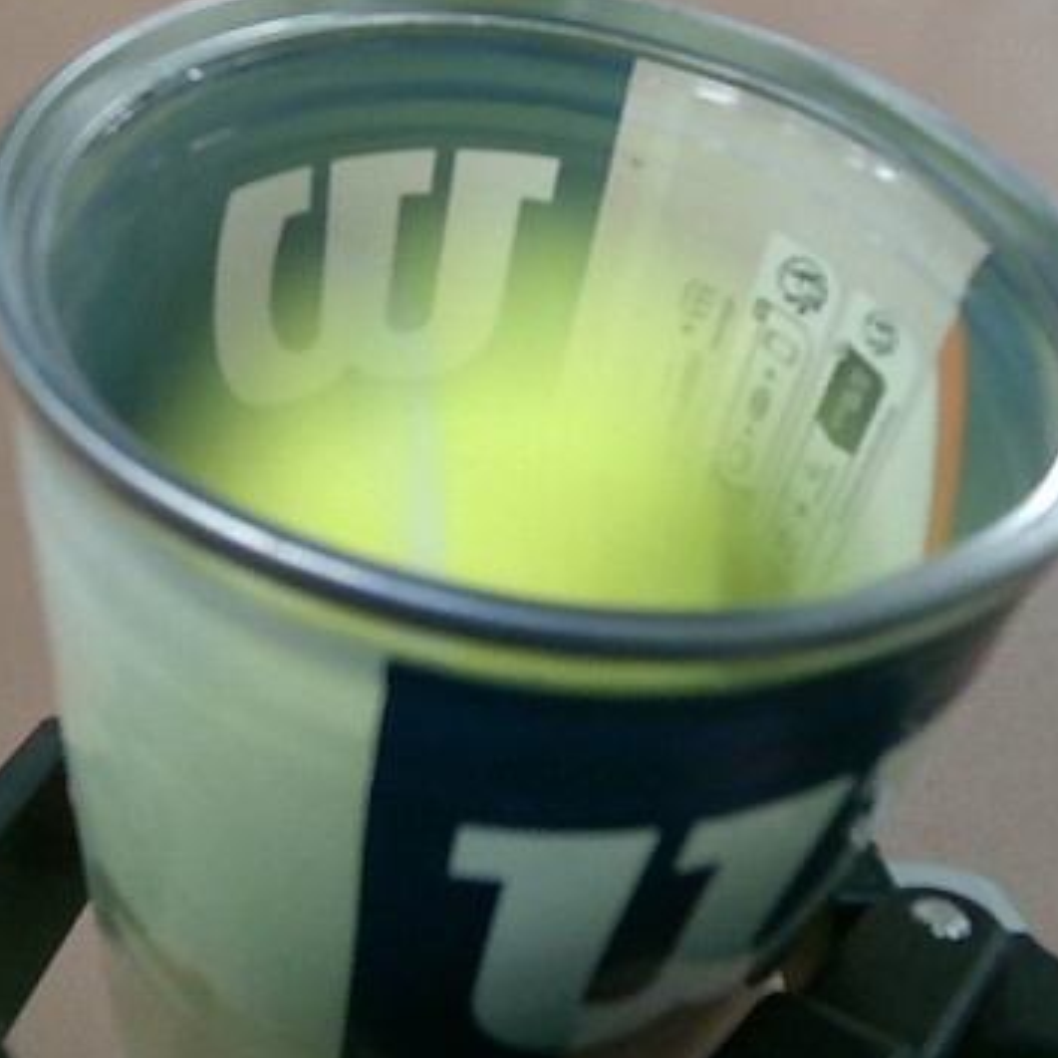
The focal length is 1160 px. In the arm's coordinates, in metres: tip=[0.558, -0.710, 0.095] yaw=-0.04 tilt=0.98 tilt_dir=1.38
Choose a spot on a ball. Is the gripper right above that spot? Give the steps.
Ball: pixel (464, 485)
Going straight down, the gripper lands at: (353, 1044)
Gap right in the picture ≈ -0.002 m
Gap up in the picture ≈ 0.027 m
Picture right, in the arm's axes = (cos(yaw), sin(yaw)) = (cos(-0.04), sin(-0.04)) = (0.999, -0.040)
Picture up, in the arm's axes = (-sin(yaw), cos(yaw)) = (0.040, 0.999)
Move = gap right · picture right + gap up · picture up = -0.002 · (0.999, -0.040) + 0.027 · (0.040, 0.999) = (-0.001, 0.027) m
Target = tip + move = (0.558, -0.710) + (-0.001, 0.027) = (0.557, -0.683) m
Distance to move = √((-0.001)² + 0.027²) = 0.027 m
Lined up (within 0.02 m)? 0.027 ≥ 0.02, so no
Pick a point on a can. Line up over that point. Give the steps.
Can: pixel (554, 530)
Going straight down, the gripper lands at: (353, 1044)
Gap right in the picture ≈ 0.011 m
Gap up in the picture ≈ 0.023 m
Picture right, in the arm's axes = (cos(yaw), sin(yaw)) = (cos(-0.04), sin(-0.04)) = (0.999, -0.040)
Picture up, in the arm's axes = (-sin(yaw), cos(yaw)) = (0.040, 0.999)
Move = gap right · picture right + gap up · picture up = 0.011 · (0.999, -0.040) + 0.023 · (0.040, 0.999) = (0.012, 0.023) m
Target = tip + move = (0.558, -0.710) + (0.012, 0.023) = (0.570, -0.687) m
Distance to move = √(0.012² + 0.023²) = 0.026 m
Lined up to begin with (within 0.02 m)? 0.026 ≥ 0.02, so no
